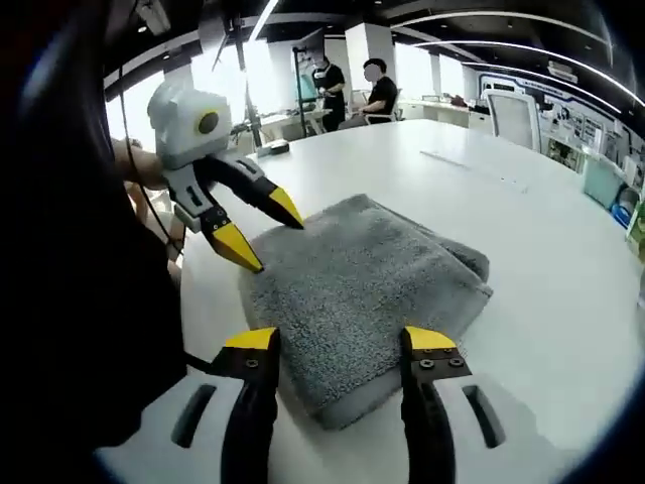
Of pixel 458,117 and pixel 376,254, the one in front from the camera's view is pixel 376,254.
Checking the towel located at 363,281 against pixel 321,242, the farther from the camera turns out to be pixel 321,242.
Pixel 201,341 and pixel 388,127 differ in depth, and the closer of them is pixel 201,341.
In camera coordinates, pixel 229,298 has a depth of 194 millimetres.
